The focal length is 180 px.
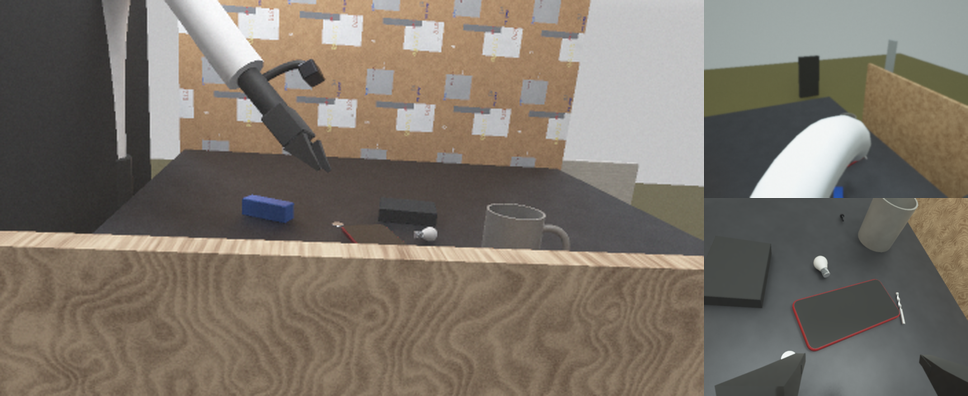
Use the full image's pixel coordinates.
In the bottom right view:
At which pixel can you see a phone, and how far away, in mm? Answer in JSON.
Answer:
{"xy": [843, 313], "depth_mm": 258}

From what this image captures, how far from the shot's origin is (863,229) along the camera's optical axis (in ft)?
1.139

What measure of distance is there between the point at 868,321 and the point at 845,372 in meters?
0.079

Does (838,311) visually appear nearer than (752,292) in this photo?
No

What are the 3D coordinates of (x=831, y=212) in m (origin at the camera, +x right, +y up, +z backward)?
(-0.009, 0.186, -0.392)

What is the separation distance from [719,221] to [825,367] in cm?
29.3

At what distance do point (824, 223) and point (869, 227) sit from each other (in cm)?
9.5

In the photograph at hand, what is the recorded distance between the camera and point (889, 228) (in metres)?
0.314

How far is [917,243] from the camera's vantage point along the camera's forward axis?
0.411m

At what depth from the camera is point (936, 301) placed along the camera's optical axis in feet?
1.082

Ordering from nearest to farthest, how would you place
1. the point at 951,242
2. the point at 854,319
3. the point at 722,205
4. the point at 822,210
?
the point at 854,319 → the point at 722,205 → the point at 822,210 → the point at 951,242

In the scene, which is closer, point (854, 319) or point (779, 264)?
point (854, 319)

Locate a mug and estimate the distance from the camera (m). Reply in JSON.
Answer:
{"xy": [885, 222], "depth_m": 0.306}

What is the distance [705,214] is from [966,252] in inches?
28.41

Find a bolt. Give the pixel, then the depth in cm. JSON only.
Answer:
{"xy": [842, 216], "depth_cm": 38.2}

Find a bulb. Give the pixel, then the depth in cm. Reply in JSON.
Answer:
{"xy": [821, 265], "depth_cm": 28.1}

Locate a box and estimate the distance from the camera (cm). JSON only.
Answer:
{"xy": [736, 272], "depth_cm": 23.1}

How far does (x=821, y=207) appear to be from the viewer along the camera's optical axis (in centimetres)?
39.1

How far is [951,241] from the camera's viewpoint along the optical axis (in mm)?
647

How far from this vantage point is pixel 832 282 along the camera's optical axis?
0.292 meters

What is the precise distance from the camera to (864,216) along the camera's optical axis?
414 millimetres

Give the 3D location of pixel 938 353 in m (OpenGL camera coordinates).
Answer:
(0.157, -0.086, -0.272)
